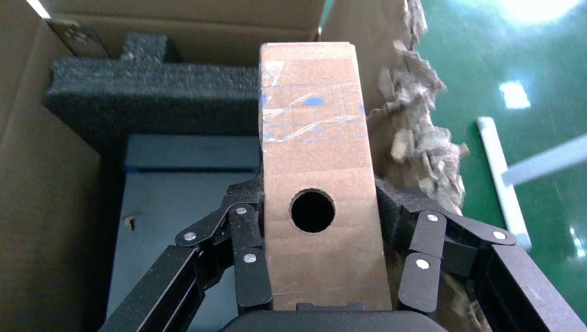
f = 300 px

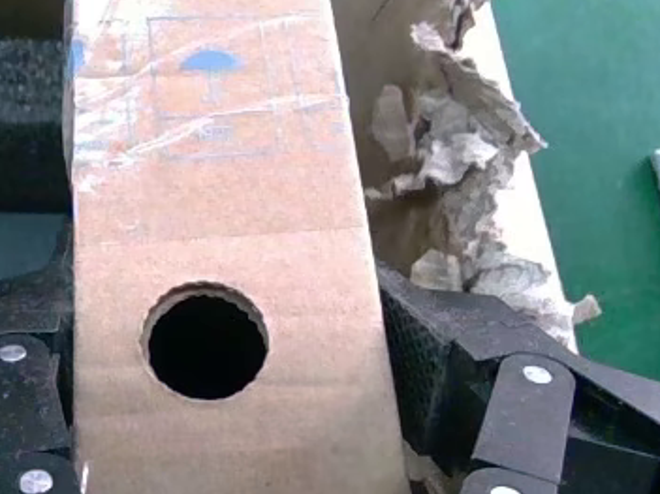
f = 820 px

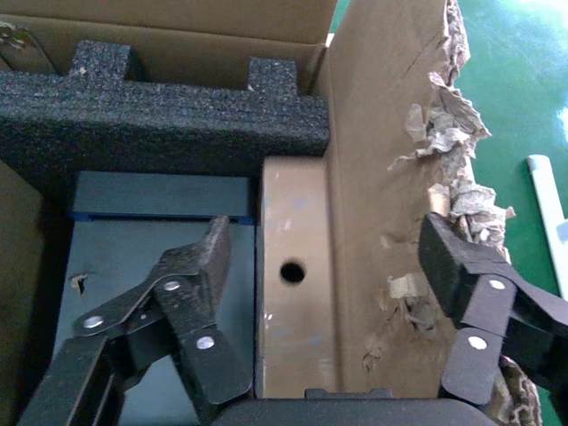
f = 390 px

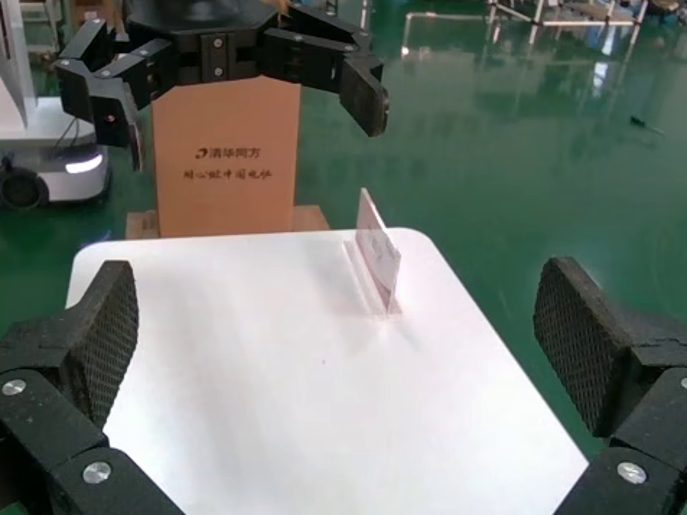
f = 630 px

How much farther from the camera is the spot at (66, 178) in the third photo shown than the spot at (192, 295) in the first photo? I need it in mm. 270
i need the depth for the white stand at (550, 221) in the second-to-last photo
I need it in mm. 1195
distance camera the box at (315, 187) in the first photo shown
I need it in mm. 129
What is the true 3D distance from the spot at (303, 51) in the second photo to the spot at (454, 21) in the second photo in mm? 48
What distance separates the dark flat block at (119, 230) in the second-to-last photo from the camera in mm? 367
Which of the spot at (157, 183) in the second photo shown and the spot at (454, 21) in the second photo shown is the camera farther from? spot at (454, 21) in the second photo shown
